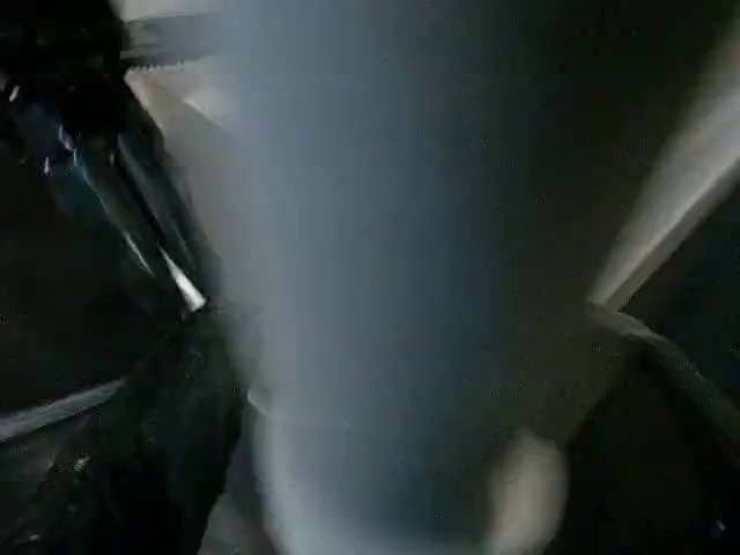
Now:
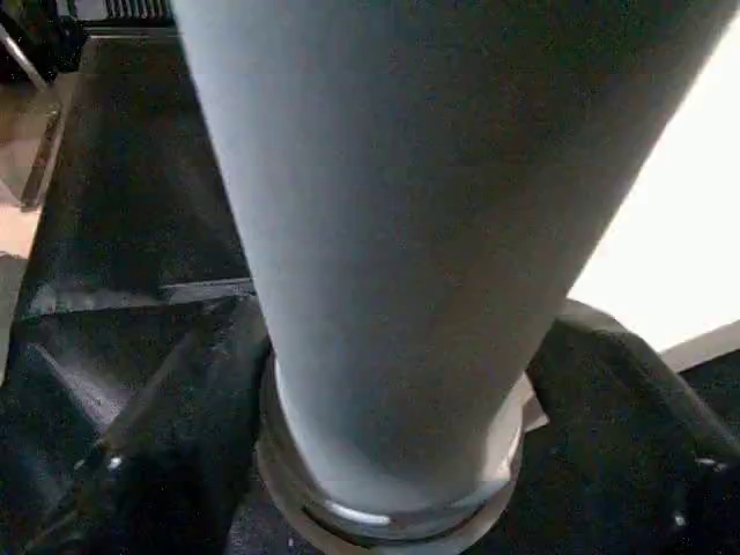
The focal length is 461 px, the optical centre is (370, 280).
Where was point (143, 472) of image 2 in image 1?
on the gripper
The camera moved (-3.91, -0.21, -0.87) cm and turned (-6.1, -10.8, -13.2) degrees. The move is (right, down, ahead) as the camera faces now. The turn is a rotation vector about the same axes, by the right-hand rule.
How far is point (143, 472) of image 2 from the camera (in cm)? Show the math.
Same point in image 1: it moves with the camera, so can't triangulate
Depth ~ 5.9 cm
